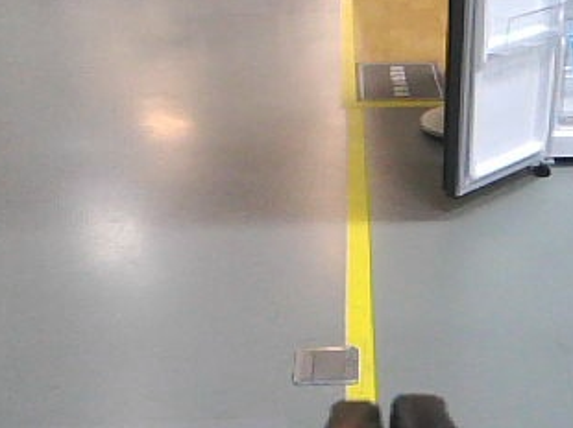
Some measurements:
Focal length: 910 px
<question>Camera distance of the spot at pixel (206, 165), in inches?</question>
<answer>102.2 in</answer>
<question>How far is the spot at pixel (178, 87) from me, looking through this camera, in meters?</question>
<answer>3.230 m</answer>
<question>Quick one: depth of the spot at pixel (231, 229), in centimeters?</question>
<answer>221.7 cm</answer>
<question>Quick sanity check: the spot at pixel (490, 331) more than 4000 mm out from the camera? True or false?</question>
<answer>False</answer>
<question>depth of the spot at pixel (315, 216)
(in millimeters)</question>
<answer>2254 mm</answer>
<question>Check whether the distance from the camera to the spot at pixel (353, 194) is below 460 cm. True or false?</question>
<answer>True</answer>
